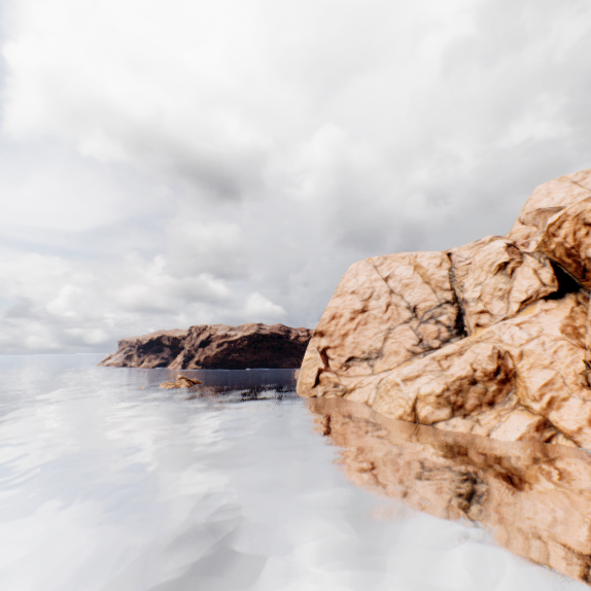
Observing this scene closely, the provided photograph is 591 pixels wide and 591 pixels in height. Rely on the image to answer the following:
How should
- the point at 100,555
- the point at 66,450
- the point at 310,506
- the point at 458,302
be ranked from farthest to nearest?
the point at 458,302, the point at 66,450, the point at 310,506, the point at 100,555

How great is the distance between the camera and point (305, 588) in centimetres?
1208

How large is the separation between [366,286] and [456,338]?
20.7 metres

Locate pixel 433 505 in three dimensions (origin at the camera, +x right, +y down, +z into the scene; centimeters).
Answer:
(742, 1122, 1801)

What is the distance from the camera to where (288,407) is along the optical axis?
149 ft

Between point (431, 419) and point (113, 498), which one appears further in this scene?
point (431, 419)

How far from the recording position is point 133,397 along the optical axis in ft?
181

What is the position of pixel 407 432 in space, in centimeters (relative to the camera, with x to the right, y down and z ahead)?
(1069, 1316, 3200)

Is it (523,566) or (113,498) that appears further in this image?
(113,498)

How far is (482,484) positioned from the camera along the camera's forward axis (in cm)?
2051

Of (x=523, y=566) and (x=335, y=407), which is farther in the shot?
(x=335, y=407)

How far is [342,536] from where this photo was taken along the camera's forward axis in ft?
50.0

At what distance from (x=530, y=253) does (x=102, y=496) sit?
179 ft

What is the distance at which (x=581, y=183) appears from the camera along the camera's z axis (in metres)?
60.4

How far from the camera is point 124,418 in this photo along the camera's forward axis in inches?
1566

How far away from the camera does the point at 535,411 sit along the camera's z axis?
3051cm

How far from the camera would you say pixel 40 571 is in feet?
42.8

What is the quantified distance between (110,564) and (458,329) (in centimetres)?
5556

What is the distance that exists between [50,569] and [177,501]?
6335mm

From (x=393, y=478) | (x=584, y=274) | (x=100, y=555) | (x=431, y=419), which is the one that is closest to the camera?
(x=100, y=555)

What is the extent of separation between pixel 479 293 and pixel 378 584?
144ft

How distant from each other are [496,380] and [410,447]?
13.7m

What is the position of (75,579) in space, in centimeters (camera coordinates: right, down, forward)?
(-831, 1073, 1263)
